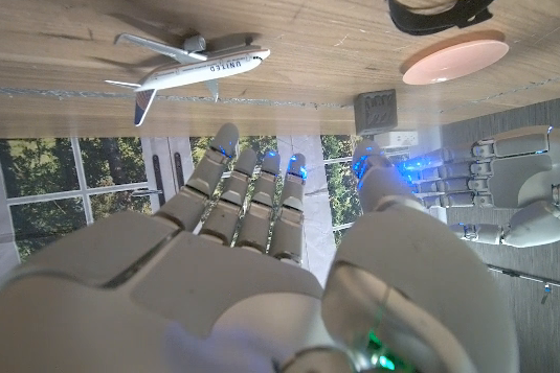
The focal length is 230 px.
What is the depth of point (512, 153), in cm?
27.2
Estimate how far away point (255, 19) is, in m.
0.171
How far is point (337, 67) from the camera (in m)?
0.267
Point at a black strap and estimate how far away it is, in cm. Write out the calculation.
Pixel: (468, 13)
Endpoints: (390, 16), (492, 16)
Size in pixels = 492 - 390 = 102 px
Actual size ~ 7.3 cm
Distance = focal length * actual size / size in pixels = 230 * 7.3 / 102 = 16.5 cm
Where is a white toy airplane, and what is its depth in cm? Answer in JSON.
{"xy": [203, 66], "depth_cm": 19.6}
